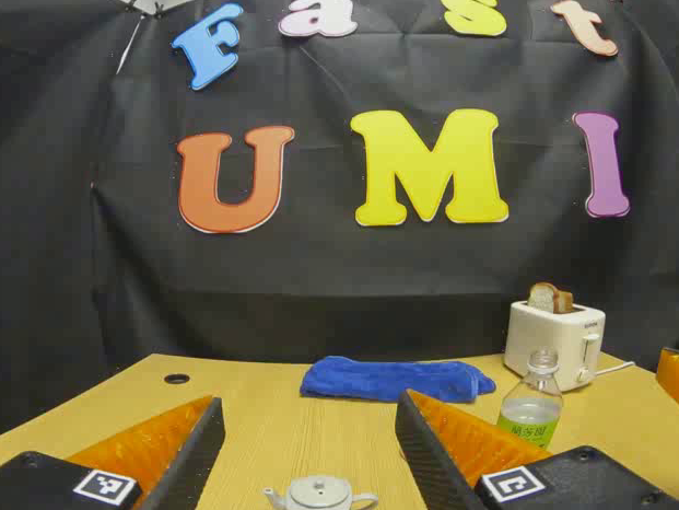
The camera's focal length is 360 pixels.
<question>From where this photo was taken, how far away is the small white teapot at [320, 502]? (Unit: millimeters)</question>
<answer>Somewhere near 203 mm.</answer>
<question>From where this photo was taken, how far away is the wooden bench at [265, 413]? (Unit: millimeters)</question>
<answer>Somewhere near 496 mm.</answer>
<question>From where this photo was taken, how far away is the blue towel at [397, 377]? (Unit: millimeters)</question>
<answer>Somewhere near 580 mm.</answer>
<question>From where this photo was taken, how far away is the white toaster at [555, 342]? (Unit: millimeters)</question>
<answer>Somewhere near 489 mm.</answer>
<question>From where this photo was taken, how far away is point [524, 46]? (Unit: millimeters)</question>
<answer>Somewhere near 706 mm.</answer>
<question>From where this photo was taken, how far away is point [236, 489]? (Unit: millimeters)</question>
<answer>Somewhere near 293 mm.</answer>
